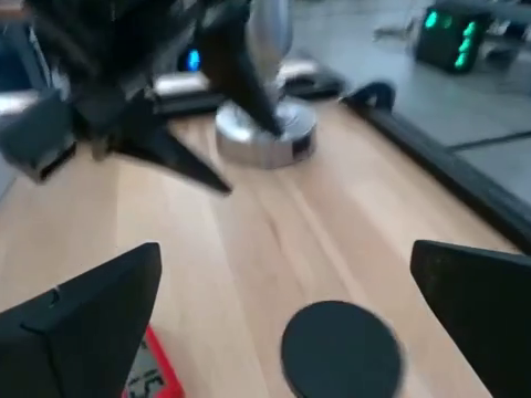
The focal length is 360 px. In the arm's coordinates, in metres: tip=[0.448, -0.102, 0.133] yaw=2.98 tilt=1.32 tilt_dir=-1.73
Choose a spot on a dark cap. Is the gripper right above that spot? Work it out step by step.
Dark cap: at (340, 348)
Where the gripper would land: (289, 350)
Error right in the picture ≈ 0.019 m
Error up in the picture ≈ 0.001 m
Picture right, in the arm's axes = (cos(yaw), sin(yaw)) = (cos(2.98), sin(2.98)) = (-0.987, 0.161)
Picture up, in the arm's axes = (-sin(yaw), cos(yaw)) = (-0.161, -0.987)
Move = error right × picture right + error up × picture up = 0.019 × (-0.987, 0.161) + 0.001 × (-0.161, -0.987) = (-0.019, 0.002) m
Target = tip + move = (0.448, -0.102) + (-0.019, 0.002) = (0.429, -0.100) m
Distance to move = √((-0.019)² + 0.002²) = 0.019 m
Lined up (within 0.02 m)? 0.019 < 0.02, so yes
